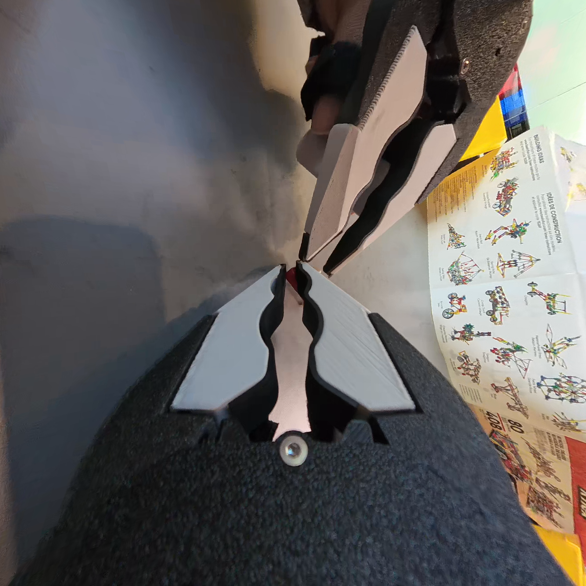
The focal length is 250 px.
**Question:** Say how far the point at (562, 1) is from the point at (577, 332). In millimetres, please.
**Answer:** I'd say 5609 mm.

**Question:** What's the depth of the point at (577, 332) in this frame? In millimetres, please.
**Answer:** Its depth is about 271 mm.

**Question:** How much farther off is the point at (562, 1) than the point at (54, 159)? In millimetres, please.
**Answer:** It's 3015 mm farther away.

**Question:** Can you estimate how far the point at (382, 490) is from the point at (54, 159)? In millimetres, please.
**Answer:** They're about 143 mm apart.

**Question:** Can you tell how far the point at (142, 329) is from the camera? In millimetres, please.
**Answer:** Roughly 102 mm.

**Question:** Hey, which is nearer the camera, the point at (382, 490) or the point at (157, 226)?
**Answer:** That's the point at (382, 490).

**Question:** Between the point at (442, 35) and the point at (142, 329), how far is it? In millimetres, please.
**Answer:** I get 176 mm.

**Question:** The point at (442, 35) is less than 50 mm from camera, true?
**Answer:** No

